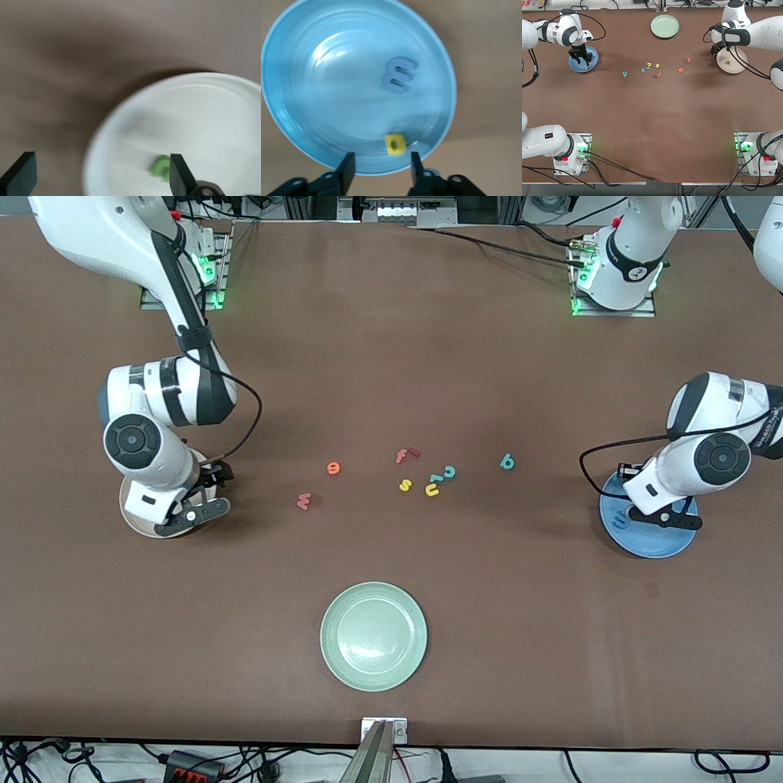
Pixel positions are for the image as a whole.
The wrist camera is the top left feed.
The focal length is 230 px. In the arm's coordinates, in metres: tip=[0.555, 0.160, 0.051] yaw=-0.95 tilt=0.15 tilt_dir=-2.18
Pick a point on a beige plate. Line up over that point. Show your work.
Beige plate: at (236, 110)
Going straight down, the gripper lands at: (104, 132)
Error right in the image ≈ 0.124 m
Error up in the image ≈ 0.011 m
Image right, in the arm's axes = (cos(yaw), sin(yaw)) = (cos(-0.95), sin(-0.95)) = (0.582, -0.813)
Image up, in the arm's axes = (-sin(yaw), cos(yaw)) = (0.813, 0.582)
Move = error right · image right + error up · image up = 0.124 · (0.582, -0.813) + 0.011 · (0.813, 0.582) = (0.081, -0.094) m
Goal = tip + move = (0.555, 0.160) + (0.081, -0.094) = (0.636, 0.066) m
Distance to move = √(0.081² + (-0.094)²) = 0.124 m
Already lined up (within 0.02 m)? 0.124 ≥ 0.02, so no
